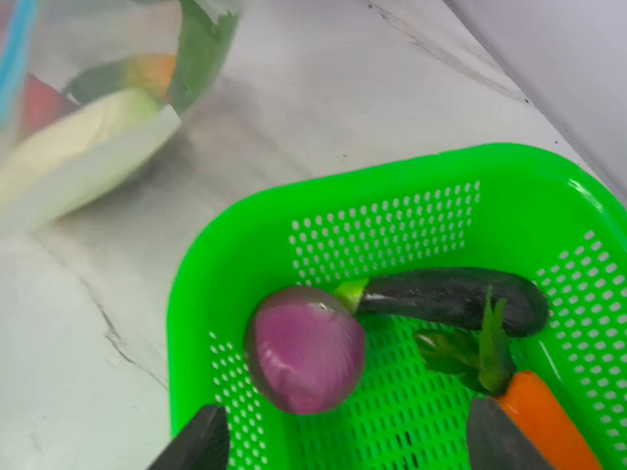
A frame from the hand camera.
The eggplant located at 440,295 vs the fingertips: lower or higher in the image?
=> The eggplant located at 440,295 is higher in the image.
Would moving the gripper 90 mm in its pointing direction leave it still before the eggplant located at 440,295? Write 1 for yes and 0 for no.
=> 1
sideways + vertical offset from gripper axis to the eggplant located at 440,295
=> To center the eggplant located at 440,295 on the tool axis, the gripper moves 69 mm to the right and 88 mm down.
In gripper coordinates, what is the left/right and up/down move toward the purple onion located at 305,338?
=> Move the gripper 19 mm to the left and 77 mm down.
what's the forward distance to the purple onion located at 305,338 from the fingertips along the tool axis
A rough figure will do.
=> Approx. 101 mm.
